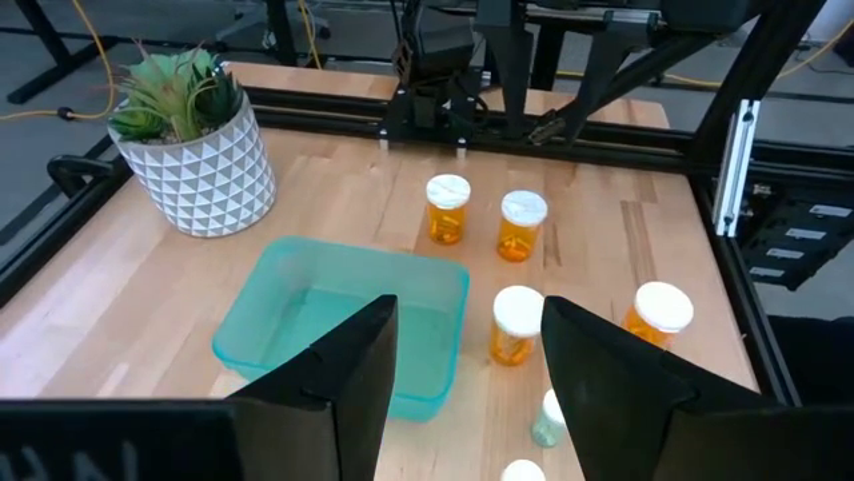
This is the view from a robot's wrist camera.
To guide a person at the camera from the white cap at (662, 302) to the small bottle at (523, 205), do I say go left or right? Left.
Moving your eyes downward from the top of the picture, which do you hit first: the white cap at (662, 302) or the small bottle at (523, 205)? The small bottle.
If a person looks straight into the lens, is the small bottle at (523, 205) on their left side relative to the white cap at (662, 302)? No.
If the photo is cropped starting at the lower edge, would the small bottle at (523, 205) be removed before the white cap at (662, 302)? No.
